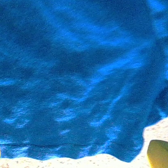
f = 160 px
Question: Forward distance along the gripper's pointing direction, fingertips to the hem at (63, 148)? Report lengths in centimeters.
Answer: 5.0 cm

Question: how much left or right till im lined up with the hem at (63, 148)
Report lengths in centimeters.
Answer: 1.0 cm left

